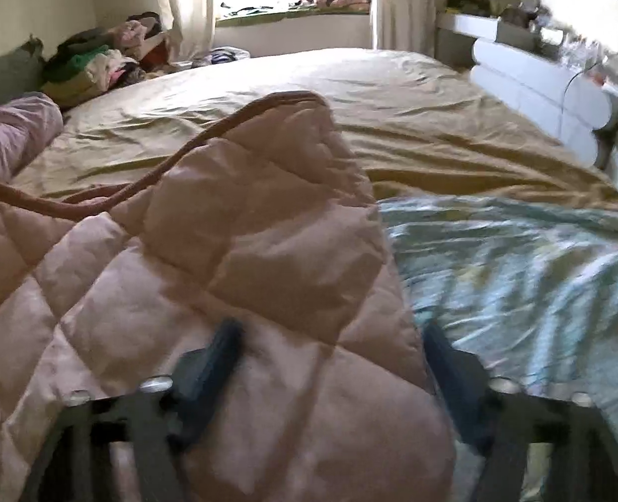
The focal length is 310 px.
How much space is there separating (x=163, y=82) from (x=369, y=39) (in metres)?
1.76

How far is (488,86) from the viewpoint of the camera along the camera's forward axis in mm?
1396

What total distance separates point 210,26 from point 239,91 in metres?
1.74

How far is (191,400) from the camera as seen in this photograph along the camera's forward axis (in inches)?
2.77

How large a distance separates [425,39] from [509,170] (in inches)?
91.38

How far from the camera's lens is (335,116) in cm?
50.6

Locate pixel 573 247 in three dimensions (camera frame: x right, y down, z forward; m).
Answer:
(0.272, -0.003, 0.228)

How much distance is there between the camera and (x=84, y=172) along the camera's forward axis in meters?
0.50

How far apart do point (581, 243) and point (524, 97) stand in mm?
1391

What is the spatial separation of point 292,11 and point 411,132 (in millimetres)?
2260

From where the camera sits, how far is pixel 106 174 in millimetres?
464

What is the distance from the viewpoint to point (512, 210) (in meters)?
0.28

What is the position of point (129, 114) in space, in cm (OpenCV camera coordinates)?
(-55.1, -40.4, 73.8)

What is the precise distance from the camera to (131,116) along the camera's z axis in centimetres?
71.2

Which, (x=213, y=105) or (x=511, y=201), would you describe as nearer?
(x=511, y=201)

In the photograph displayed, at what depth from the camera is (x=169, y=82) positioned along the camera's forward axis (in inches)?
41.71

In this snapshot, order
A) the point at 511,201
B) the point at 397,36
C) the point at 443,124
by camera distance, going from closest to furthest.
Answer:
1. the point at 511,201
2. the point at 443,124
3. the point at 397,36

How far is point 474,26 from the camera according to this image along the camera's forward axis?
1.35 metres

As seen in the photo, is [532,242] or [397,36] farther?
[397,36]

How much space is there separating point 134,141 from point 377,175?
53.5 cm

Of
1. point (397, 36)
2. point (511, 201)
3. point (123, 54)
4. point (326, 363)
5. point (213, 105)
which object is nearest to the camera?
point (326, 363)

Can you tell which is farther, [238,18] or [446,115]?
[238,18]

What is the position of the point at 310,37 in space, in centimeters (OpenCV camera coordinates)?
(-2.2, -171.7, 201.9)
